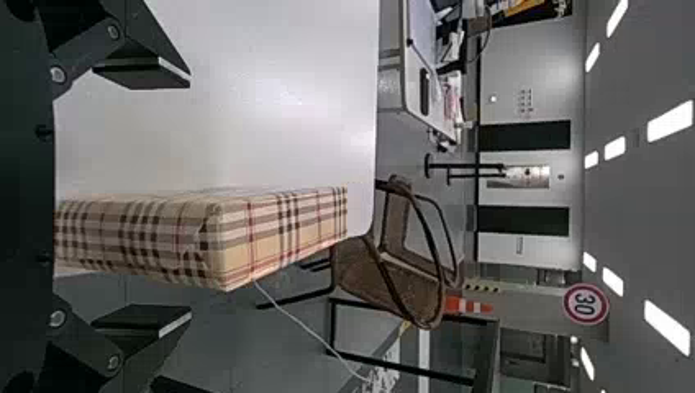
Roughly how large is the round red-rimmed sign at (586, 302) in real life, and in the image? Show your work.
True size ≈ 46.5 cm
Edge pixels: (586, 284), (586, 325)
Apparent size = 325 - 284 = 41 px
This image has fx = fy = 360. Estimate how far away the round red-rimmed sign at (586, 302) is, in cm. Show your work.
Distance from the camera = focal length · true size / apparent size = 360 · 46.5 / 41 = 408.3 cm
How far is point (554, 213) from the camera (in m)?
9.160
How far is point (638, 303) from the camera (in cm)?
504.0
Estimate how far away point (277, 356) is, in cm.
172.2
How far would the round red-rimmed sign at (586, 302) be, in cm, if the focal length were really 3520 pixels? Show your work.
Distance from the camera = focal length · true size / apparent size = 3520 · 46.5 / 41 = 3992.2 cm
